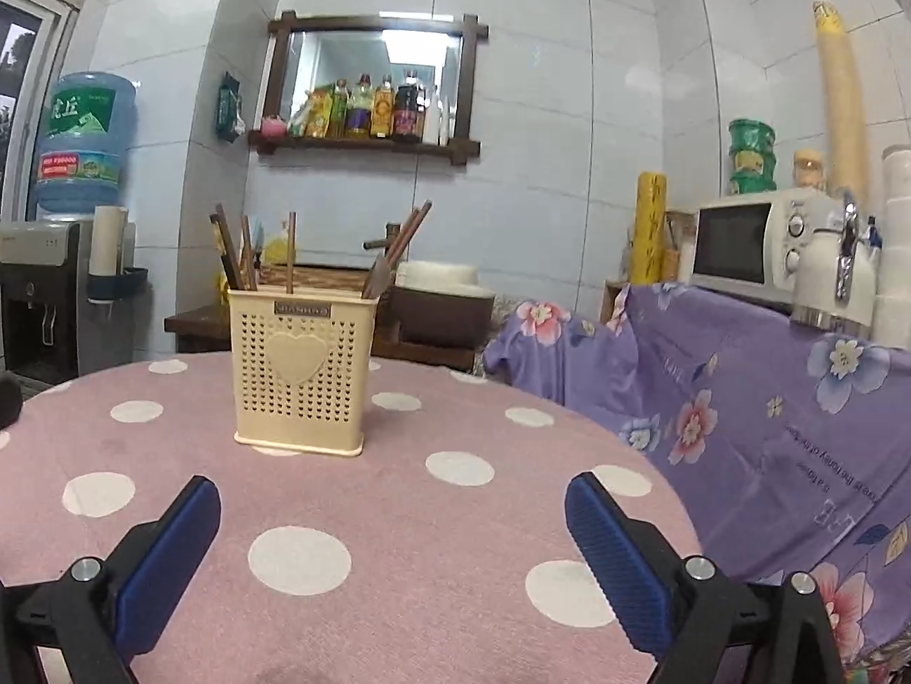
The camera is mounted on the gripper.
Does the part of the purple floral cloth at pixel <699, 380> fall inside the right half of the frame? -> Yes.
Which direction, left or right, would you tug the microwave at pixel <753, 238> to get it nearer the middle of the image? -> Left.
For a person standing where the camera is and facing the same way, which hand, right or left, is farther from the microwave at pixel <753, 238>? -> Left.
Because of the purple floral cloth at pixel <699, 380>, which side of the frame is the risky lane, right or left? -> Right.
